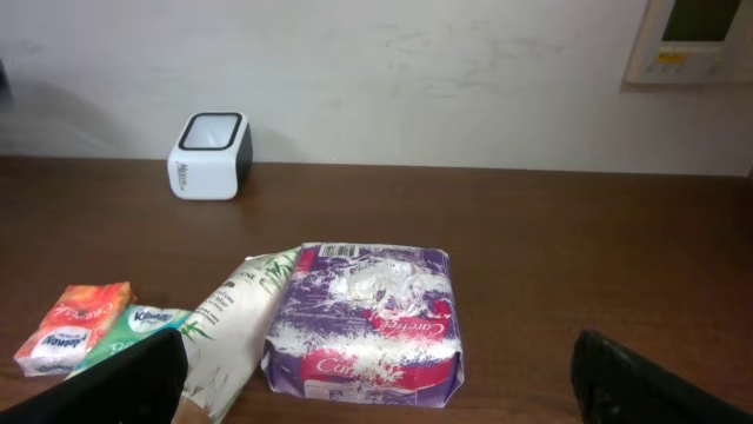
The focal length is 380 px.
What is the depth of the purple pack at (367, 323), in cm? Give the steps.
Actual span ≈ 12.1 cm
Edges: (274, 319), (457, 328)
Apparent span = √((457 - 274)² + (328 - 319)²) = 183 px
Depth = focal length · actual span / apparent span = 380 · 12.1 / 183 = 25.1 cm
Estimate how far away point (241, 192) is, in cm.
54.5
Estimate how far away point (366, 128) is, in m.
0.605
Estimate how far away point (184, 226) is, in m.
0.464
